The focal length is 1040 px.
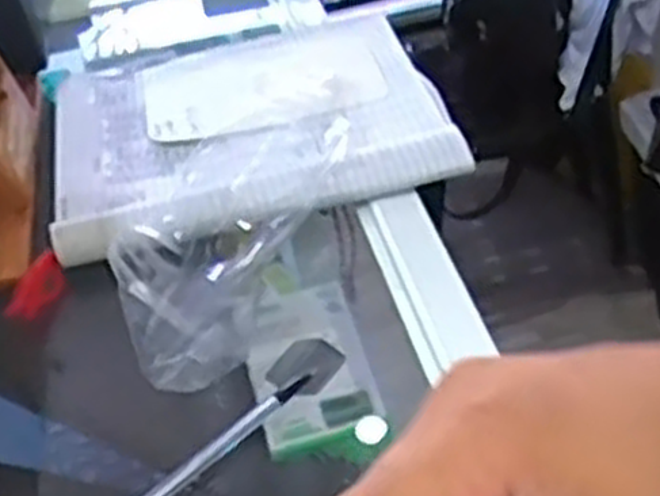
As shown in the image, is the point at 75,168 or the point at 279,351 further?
the point at 279,351

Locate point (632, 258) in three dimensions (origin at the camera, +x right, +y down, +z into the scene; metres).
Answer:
(0.612, 0.022, 2.061)

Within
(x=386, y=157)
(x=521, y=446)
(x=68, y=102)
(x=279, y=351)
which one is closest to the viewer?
(x=521, y=446)

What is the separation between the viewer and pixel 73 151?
2.296 ft

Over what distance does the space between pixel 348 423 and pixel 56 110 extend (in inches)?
12.12

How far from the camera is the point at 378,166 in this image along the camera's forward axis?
0.624m

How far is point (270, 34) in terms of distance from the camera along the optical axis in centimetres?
80.6

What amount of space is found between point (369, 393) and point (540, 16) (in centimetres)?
118.6

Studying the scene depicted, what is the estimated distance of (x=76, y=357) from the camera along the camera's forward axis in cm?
76.3

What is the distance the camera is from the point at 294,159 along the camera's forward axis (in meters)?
0.657

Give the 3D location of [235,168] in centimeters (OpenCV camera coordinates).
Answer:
(-5.8, -4.9, 65.0)

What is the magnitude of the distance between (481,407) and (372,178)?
39.7cm

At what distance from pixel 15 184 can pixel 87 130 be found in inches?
2.85

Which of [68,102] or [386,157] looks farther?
[68,102]

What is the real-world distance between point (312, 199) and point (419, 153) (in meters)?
0.070

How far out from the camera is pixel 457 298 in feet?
1.895

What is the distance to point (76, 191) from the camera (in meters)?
0.660

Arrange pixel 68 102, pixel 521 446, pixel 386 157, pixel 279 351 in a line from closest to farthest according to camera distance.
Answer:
1. pixel 521 446
2. pixel 386 157
3. pixel 68 102
4. pixel 279 351

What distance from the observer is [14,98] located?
0.717 metres

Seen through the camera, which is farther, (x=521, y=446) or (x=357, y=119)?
(x=357, y=119)

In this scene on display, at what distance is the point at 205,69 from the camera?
2.508ft

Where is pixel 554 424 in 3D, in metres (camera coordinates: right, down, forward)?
(0.051, 0.040, 0.234)
